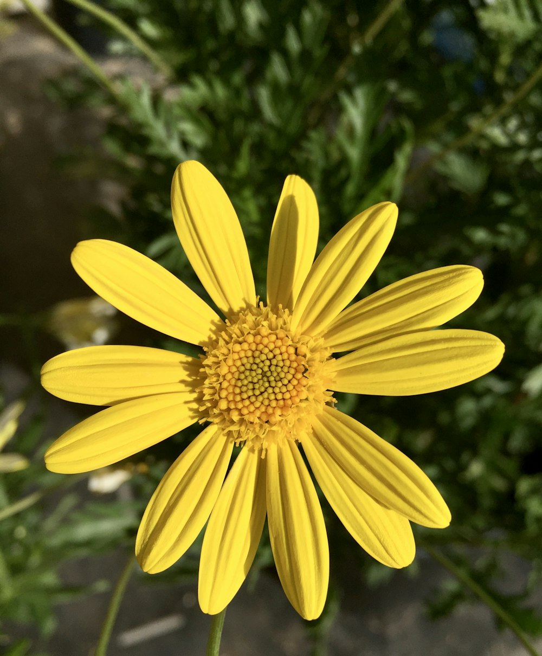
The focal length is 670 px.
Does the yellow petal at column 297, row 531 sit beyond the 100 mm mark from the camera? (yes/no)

no

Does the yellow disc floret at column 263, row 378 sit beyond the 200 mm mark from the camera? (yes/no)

no

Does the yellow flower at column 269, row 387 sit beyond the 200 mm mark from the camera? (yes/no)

no

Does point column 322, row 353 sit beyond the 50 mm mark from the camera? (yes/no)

yes

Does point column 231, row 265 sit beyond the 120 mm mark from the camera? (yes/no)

no

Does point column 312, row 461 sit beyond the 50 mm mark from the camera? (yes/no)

yes

